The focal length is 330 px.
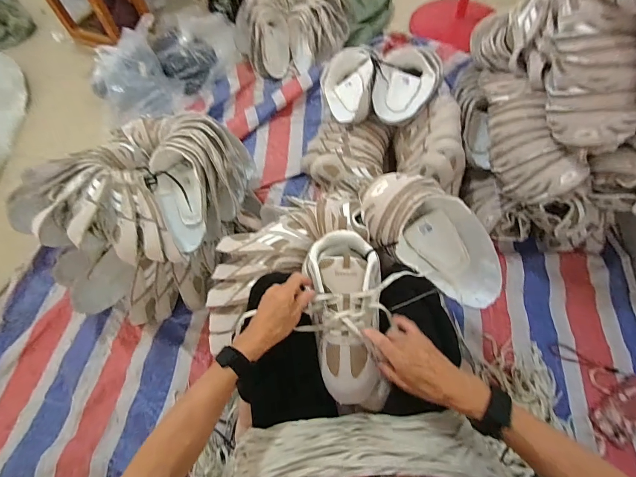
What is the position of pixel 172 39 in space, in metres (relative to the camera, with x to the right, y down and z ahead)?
(-0.554, -0.757, 1.252)

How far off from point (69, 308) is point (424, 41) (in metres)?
1.462

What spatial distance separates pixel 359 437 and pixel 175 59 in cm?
137.3

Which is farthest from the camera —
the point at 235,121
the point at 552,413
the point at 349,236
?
the point at 235,121

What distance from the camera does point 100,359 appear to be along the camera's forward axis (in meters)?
0.819

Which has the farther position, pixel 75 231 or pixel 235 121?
pixel 235 121

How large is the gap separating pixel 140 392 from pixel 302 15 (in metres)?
1.330

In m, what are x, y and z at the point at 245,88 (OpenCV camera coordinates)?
(-0.280, -0.582, 1.278)

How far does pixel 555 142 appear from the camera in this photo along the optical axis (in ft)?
2.300

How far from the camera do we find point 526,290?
0.856 metres

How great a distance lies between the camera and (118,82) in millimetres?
1055

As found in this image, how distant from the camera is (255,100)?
4.042 ft

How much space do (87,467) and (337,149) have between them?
96.9 centimetres

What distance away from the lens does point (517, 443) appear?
359mm

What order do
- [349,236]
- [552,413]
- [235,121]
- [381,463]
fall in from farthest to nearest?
[235,121]
[552,413]
[349,236]
[381,463]

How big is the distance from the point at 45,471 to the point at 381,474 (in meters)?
0.759

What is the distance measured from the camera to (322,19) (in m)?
1.247

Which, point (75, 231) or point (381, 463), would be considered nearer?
point (381, 463)

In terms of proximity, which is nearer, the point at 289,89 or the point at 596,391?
the point at 596,391

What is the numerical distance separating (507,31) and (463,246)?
63.2cm

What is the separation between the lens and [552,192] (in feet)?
2.308

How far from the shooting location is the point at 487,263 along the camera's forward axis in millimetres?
616

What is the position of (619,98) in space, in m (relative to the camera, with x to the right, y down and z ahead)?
(0.526, -0.244, 0.574)
